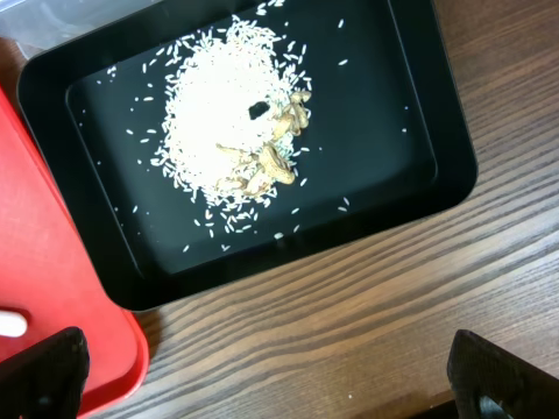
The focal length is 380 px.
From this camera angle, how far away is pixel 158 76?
0.899 ft

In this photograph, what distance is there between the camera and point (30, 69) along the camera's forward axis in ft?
0.784

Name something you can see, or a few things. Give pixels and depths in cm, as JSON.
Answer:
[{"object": "food scraps", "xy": [231, 128], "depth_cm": 27.5}, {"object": "black tray", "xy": [423, 140], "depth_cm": 28.1}]

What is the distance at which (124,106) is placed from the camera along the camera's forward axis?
279 mm

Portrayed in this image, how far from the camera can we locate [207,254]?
0.298 m

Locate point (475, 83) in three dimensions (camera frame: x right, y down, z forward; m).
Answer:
(0.141, -0.091, 0.275)

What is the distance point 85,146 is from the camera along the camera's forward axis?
11.17 inches

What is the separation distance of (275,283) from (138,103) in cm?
17.5

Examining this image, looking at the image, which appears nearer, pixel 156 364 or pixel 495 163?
pixel 495 163

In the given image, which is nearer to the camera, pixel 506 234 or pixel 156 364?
pixel 506 234

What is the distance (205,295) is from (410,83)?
225 mm

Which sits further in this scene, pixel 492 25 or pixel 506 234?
pixel 506 234

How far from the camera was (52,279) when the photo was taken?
0.304 metres

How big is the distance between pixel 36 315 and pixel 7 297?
28mm

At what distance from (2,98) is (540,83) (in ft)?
1.286

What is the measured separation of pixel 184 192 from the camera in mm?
289

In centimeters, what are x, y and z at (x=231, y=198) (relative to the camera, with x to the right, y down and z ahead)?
(-3.7, -0.8, 28.9)

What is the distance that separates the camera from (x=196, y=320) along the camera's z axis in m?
0.311
